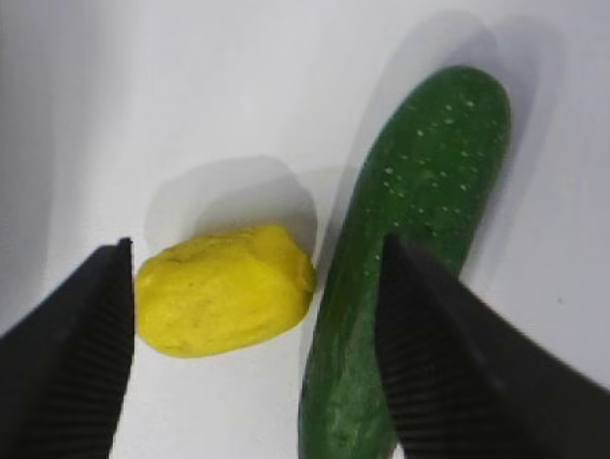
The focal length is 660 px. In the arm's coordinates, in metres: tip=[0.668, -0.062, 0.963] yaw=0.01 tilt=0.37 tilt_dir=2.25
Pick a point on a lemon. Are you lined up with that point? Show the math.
Lemon: at (218, 294)
Spot straight below the gripper: (332, 157)
Offset right in the picture ~ -0.038 m
Offset up in the picture ~ -0.047 m
Picture right, in the arm's axes = (cos(yaw), sin(yaw)) = (cos(0.01), sin(0.01)) = (1.000, 0.010)
Picture up, in the arm's axes = (-sin(yaw), cos(yaw)) = (-0.010, 1.000)
Move = offset right * picture right + offset up * picture up = -0.038 * (1.000, 0.010) + (-0.047) * (-0.010, 1.000) = (-0.038, -0.047) m
Target = tip + move = (0.668, -0.062) + (-0.038, -0.047) = (0.630, -0.109) m
Length of the move = sqrt((-0.038)**2 + (-0.047)**2) = 0.060 m
Lined up (within 0.02 m)? 0.060 >= 0.02, so no
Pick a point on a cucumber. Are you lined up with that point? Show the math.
Cucumber: at (433, 163)
Spot straight below the gripper: (332, 157)
Offset right in the picture ~ 0.038 m
Offset up in the picture ~ 0.005 m
Picture right, in the arm's axes = (cos(yaw), sin(yaw)) = (cos(0.01), sin(0.01)) = (1.000, 0.010)
Picture up, in the arm's axes = (-sin(yaw), cos(yaw)) = (-0.010, 1.000)
Move = offset right * picture right + offset up * picture up = 0.038 * (1.000, 0.010) + 0.005 * (-0.010, 1.000) = (0.038, 0.005) m
Target = tip + move = (0.668, -0.062) + (0.038, 0.005) = (0.706, -0.057) m
Length of the move = sqrt(0.038**2 + 0.005**2) = 0.038 m
Lined up (within 0.02 m)? 0.038 >= 0.02, so no
